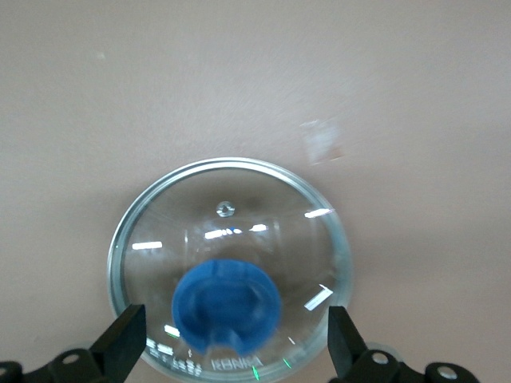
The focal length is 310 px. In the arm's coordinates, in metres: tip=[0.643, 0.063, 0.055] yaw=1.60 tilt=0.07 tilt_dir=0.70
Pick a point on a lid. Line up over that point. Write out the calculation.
Lid: pixel (231, 250)
Spot straight below the gripper: (239, 291)
Error right in the image ≈ -0.006 m
Error up in the image ≈ 0.013 m
Image right, in the arm's axes = (cos(yaw), sin(yaw)) = (cos(1.60), sin(1.60)) = (-0.029, 1.000)
Image up, in the arm's axes = (-sin(yaw), cos(yaw)) = (-1.000, -0.029)
Move = error right × image right + error up × image up = -0.006 × (-0.029, 1.000) + 0.013 × (-1.000, -0.029) = (-0.013, -0.006) m
Target = tip + move = (0.643, 0.063) + (-0.013, -0.006) = (0.630, 0.057) m
Length of the move = √((-0.013)² + (-0.006)²) = 0.014 m
Already lined up (within 0.02 m)? 0.014 < 0.02, so yes
